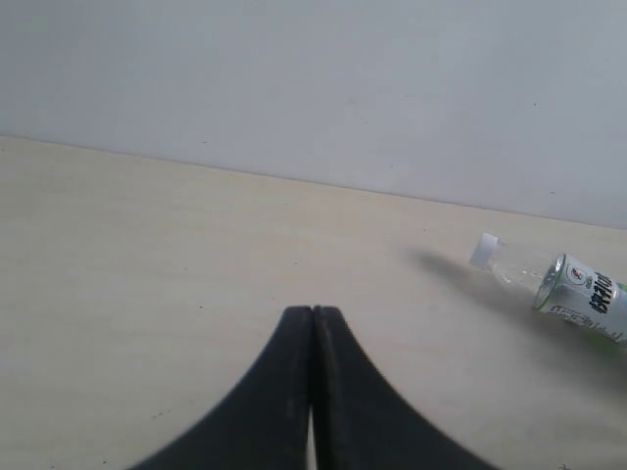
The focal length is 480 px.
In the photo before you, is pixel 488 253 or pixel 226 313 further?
pixel 488 253

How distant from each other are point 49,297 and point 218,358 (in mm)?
153

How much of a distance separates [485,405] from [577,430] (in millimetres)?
83

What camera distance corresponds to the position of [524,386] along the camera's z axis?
44.8 centimetres

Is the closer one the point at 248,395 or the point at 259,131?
the point at 248,395

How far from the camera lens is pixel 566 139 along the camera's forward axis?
648 millimetres

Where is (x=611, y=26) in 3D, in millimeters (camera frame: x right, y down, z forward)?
(344, -214, 557)

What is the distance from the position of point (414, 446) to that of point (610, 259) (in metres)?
0.72

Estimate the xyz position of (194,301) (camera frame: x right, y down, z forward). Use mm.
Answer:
(-107, 80, 441)

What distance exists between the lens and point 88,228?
48.7 cm

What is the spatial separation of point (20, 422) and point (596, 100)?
26.96 inches

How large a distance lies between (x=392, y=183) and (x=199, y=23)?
0.32m

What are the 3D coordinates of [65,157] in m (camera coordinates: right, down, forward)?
(-0.293, -0.067, 0.579)

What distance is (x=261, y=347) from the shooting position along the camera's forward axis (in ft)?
1.36

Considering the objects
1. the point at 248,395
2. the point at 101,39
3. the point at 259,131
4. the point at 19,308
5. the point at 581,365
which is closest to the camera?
the point at 248,395

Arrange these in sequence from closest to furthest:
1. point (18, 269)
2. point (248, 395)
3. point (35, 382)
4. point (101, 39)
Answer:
point (248, 395)
point (35, 382)
point (18, 269)
point (101, 39)

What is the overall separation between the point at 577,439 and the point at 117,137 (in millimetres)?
576

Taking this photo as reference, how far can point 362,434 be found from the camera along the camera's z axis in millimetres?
66

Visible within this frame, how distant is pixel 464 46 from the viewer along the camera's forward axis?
0.56 m

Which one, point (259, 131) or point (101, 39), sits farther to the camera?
point (259, 131)

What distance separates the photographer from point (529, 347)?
49.1 centimetres

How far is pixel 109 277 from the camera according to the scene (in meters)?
0.44

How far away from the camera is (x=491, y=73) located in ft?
1.91
